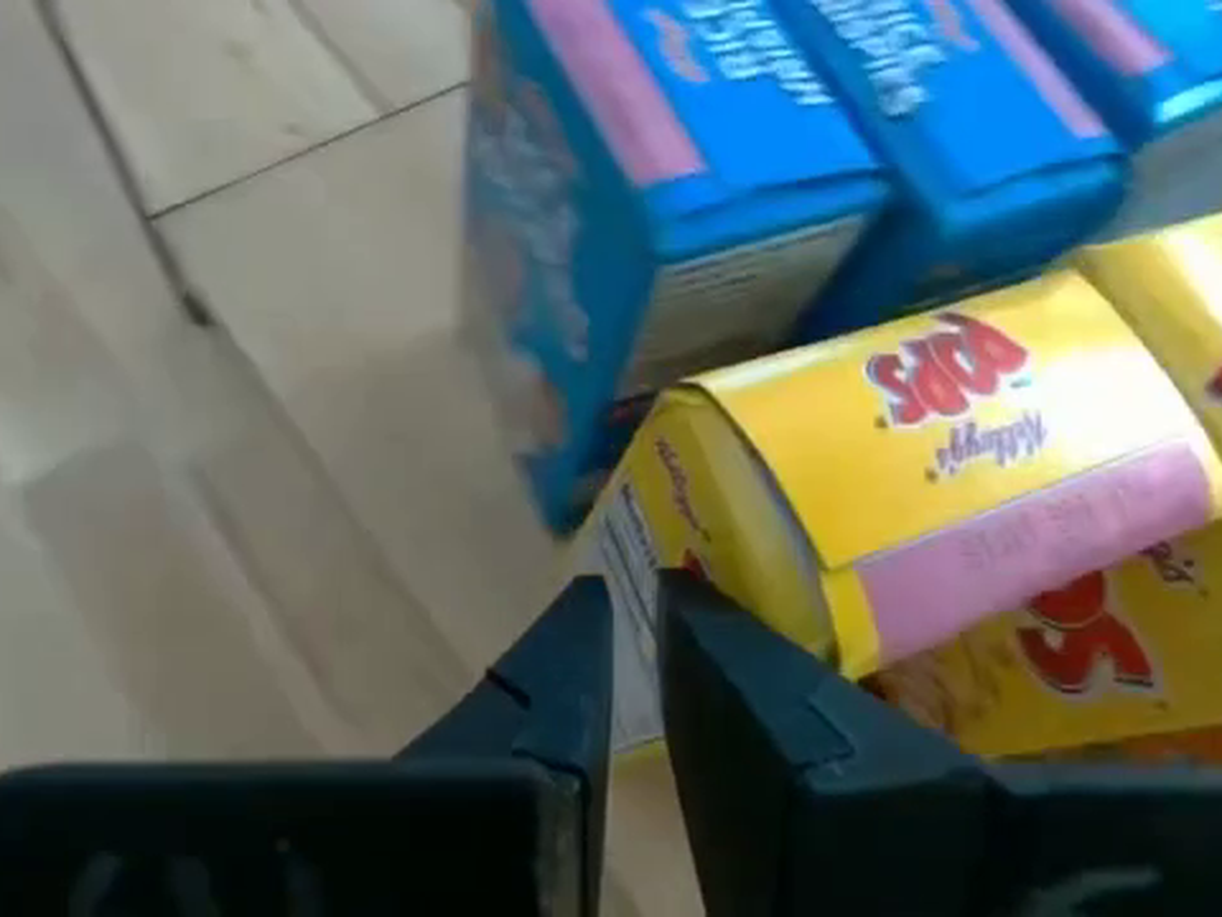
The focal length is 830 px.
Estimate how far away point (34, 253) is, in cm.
28.8
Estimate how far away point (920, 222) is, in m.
0.127
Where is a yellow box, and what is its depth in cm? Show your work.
Location: (899, 472)
Opposite edges: (839, 339), (933, 646)
Apparent size = sqrt((933 - 839)^2 + (646 - 339)^2) = 321 px
Actual size: about 4.0 cm
Distance = focal length * actual size / apparent size = 830 * 4.0 / 321 = 10.3 cm
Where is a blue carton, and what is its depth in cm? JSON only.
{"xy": [1167, 59], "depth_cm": 14.6}
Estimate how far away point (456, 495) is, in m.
0.229
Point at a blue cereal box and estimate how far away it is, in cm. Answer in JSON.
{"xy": [681, 182], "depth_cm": 11.7}
